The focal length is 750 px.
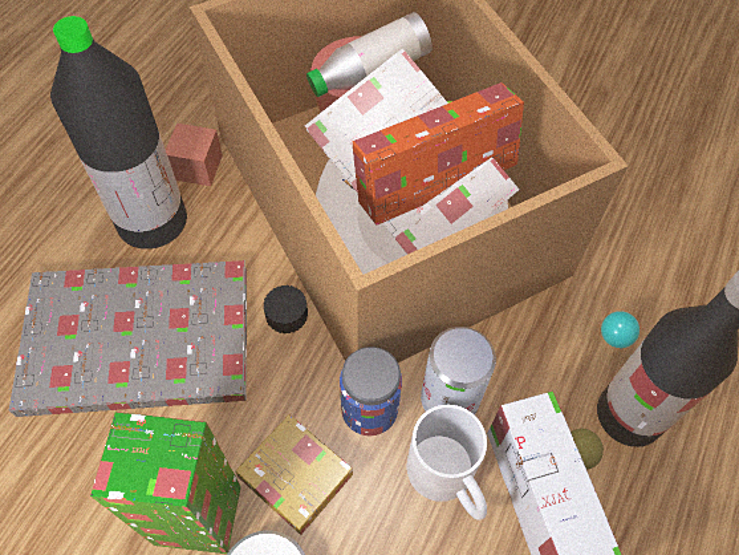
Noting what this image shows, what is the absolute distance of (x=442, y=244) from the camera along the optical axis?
0.683 meters

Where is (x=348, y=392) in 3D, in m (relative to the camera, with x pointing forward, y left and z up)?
(0.736, 0.021, -0.112)

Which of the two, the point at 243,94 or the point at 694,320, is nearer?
the point at 694,320

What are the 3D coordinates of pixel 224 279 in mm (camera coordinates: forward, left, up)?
(890, 170, -2)

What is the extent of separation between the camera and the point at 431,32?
38.15 inches

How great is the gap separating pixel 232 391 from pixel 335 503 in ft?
0.535

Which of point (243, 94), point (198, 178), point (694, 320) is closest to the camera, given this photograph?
point (694, 320)

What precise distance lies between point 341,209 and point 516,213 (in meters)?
0.279

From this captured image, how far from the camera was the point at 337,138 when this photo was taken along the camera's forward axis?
0.788m

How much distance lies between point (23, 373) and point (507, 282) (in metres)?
0.539

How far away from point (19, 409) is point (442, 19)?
664 mm

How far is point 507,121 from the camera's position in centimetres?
75.7

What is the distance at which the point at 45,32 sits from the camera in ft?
3.647

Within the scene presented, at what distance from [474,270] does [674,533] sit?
13.57 inches

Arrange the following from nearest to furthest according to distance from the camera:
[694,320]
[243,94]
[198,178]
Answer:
[694,320], [243,94], [198,178]

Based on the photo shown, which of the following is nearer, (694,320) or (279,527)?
(694,320)

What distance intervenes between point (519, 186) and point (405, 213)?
217mm

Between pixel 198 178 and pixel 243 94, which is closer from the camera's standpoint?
pixel 243 94

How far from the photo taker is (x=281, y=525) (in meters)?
0.774

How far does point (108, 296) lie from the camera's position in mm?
877

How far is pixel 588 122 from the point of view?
757 mm

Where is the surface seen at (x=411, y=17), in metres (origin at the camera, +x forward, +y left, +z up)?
(0.870, -0.049, 0.302)

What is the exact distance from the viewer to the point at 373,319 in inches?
28.60
